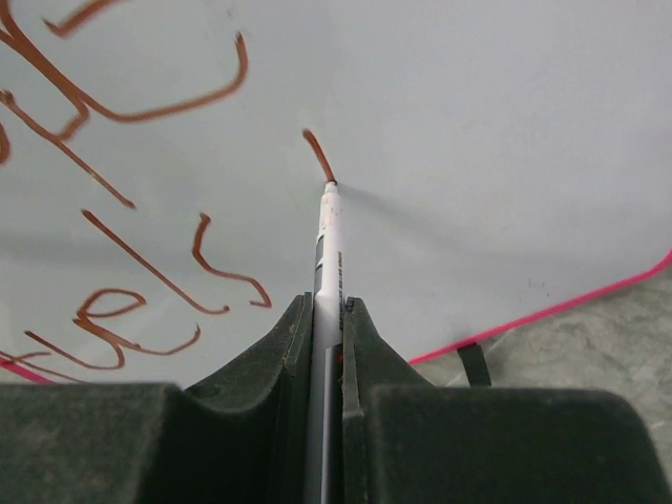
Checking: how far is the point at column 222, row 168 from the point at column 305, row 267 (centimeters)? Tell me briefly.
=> Just about 6.4 cm.
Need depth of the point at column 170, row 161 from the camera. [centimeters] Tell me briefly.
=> Looks like 16.6 cm.
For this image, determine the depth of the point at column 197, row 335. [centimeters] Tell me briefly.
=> 24.1 cm from the camera.
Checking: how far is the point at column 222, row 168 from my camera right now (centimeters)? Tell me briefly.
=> About 17.1 cm.
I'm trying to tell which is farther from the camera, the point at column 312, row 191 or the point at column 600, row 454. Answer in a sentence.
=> The point at column 312, row 191 is the more distant one.
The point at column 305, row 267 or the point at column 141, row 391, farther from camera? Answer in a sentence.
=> The more distant is the point at column 305, row 267.
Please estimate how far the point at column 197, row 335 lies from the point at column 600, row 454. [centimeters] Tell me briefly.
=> Approximately 23.1 cm.
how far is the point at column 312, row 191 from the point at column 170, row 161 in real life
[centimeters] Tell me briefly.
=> Just about 5.4 cm.
